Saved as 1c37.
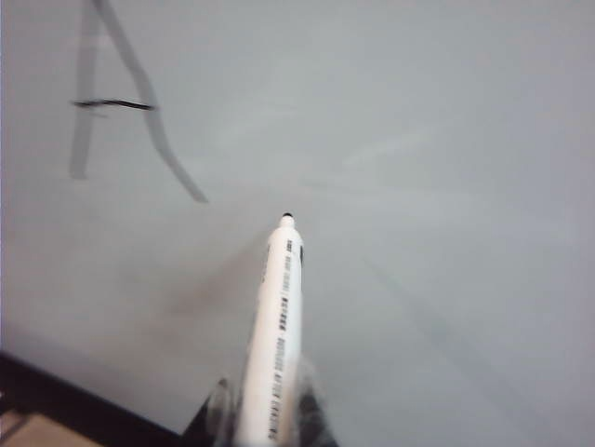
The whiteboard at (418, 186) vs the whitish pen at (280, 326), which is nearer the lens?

The whitish pen is closer to the camera.

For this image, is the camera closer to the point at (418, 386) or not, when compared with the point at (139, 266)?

Yes

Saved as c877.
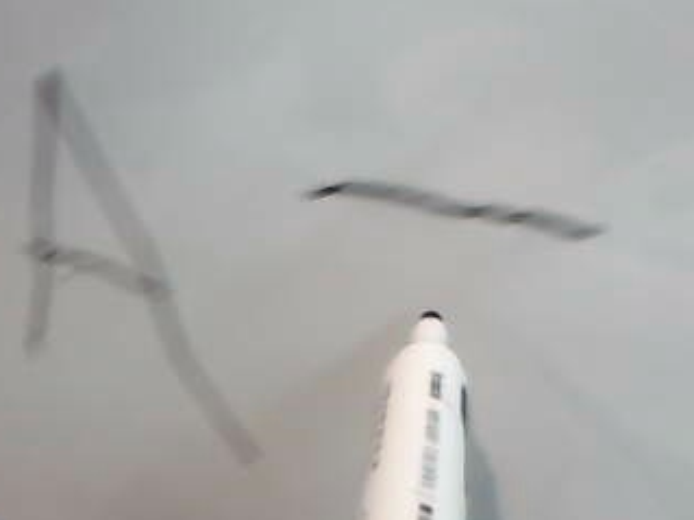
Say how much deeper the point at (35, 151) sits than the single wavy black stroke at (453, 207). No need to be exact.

About 4in.

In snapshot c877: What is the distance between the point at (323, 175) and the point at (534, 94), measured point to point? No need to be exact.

It comes to 2in.

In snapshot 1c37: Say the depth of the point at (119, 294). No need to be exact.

It's roughly 13in from the lens.

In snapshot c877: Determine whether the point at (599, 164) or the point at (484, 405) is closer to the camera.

That's the point at (599, 164).

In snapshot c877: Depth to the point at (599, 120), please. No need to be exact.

Looks like 7in.

